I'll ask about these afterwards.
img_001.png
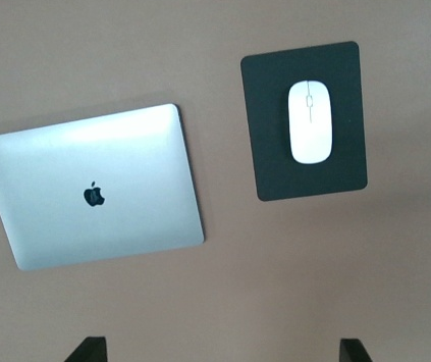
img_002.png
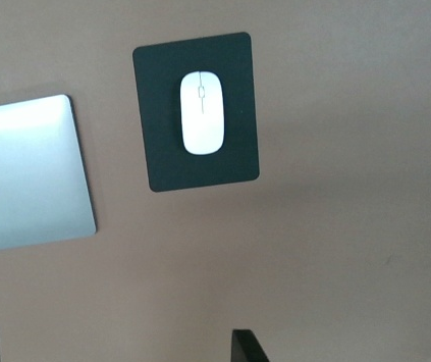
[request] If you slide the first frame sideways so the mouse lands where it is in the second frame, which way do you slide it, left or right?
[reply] left
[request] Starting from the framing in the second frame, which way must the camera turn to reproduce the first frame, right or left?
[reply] left
